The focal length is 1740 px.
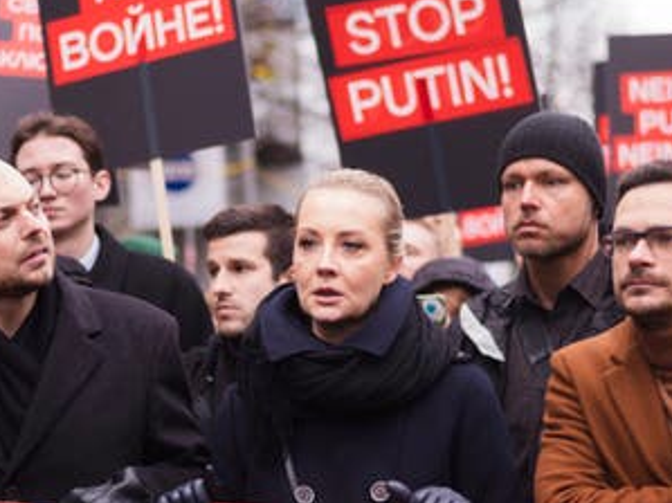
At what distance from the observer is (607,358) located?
165 inches

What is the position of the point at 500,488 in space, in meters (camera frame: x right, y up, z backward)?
(0.39, -0.56, -4.13)

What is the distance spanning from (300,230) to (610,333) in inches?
31.6

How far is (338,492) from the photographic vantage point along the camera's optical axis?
4.10 meters

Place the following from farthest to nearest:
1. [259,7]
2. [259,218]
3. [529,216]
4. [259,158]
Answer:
[259,158] → [259,7] → [259,218] → [529,216]

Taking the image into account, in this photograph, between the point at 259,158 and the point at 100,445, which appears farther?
the point at 259,158

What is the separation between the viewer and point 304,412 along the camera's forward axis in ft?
13.7

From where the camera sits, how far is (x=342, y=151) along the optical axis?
708cm

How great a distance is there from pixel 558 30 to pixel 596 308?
2769cm

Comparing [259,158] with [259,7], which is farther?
[259,158]

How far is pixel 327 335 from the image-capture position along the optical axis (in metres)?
4.27

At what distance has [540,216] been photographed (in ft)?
16.6

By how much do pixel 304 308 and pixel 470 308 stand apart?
108cm

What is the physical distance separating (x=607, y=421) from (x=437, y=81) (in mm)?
3075

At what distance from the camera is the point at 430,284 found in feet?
21.1

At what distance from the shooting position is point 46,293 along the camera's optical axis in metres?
4.42

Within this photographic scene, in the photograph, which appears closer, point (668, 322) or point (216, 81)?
point (668, 322)

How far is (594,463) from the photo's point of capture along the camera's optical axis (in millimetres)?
4122

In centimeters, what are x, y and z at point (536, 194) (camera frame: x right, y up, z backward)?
(58, 17, -510)

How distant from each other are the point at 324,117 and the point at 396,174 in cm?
1946

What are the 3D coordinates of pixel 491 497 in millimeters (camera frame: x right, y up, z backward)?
(364, -578, -4124)

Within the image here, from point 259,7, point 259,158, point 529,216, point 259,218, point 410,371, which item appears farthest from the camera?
point 259,158

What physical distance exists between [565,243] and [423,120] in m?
2.05
